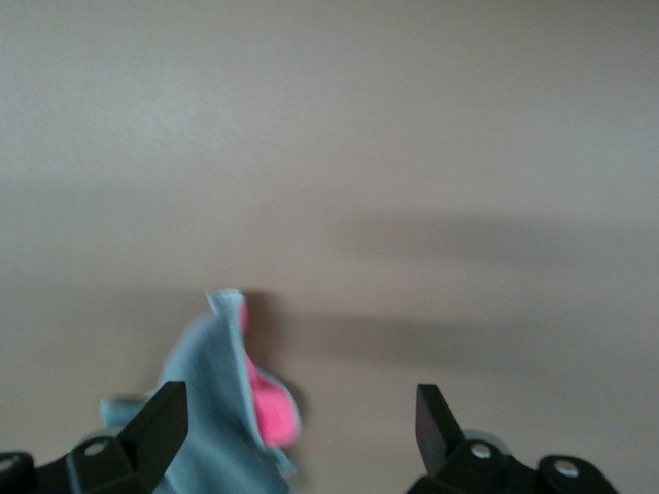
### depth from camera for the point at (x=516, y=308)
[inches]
I'd estimate 11.6 inches.

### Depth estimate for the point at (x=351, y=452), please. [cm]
It's about 32.6 centimeters away.

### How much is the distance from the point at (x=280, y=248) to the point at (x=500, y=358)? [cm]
Around 18.8 centimeters.

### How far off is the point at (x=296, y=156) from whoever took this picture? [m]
The camera is 0.283 meters from the point at (x=296, y=156).

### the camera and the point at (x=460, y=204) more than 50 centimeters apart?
No

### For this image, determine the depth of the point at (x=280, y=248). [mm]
I'd say 296 millimeters.

